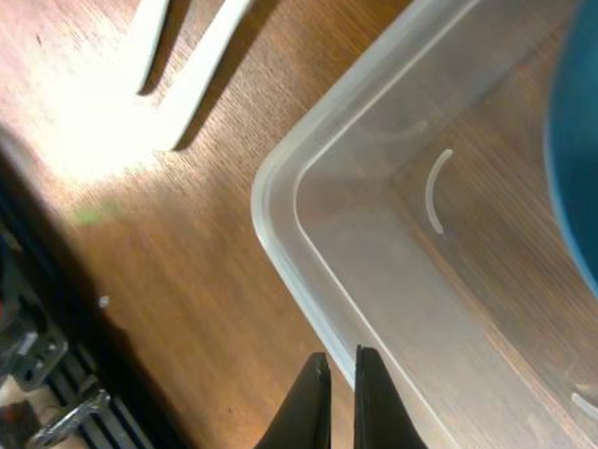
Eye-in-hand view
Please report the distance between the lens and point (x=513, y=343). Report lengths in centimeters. 19.0 centimeters
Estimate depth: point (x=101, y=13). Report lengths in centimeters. 27.7 centimeters
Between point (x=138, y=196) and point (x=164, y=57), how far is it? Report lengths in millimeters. 87 millimeters
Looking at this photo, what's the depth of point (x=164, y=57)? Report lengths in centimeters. 25.8 centimeters
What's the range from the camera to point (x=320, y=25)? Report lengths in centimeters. 21.3 centimeters
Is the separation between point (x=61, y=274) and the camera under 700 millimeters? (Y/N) Y
